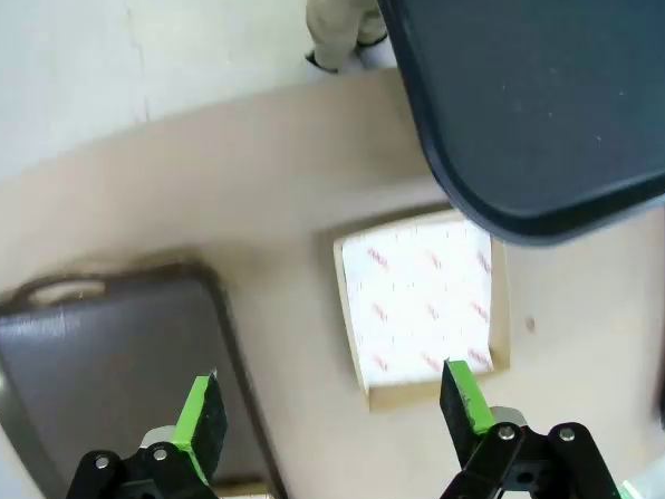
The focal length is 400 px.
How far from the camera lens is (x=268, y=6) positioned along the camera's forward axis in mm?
1020

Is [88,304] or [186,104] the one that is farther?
[186,104]

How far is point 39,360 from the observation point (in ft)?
0.964

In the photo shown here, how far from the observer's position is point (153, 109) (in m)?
1.039

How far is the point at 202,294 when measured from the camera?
301 millimetres

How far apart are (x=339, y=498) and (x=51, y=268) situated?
1.139ft

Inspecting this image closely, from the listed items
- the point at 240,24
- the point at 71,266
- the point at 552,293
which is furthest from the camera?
the point at 240,24

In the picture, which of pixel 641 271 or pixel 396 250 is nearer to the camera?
pixel 396 250

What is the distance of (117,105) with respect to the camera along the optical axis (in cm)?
102.1

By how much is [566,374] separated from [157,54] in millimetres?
1217

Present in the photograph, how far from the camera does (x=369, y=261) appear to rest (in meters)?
0.312

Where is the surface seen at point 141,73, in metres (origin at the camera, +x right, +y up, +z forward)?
(-0.558, 0.518, 1.013)

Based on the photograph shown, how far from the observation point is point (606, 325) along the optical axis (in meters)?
0.356

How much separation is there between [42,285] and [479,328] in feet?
1.215

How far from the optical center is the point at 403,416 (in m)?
0.343

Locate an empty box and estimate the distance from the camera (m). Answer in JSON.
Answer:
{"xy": [420, 303], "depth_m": 0.324}

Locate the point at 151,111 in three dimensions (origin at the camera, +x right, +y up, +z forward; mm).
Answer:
(-521, 401, 1039)

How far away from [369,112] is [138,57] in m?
1.034
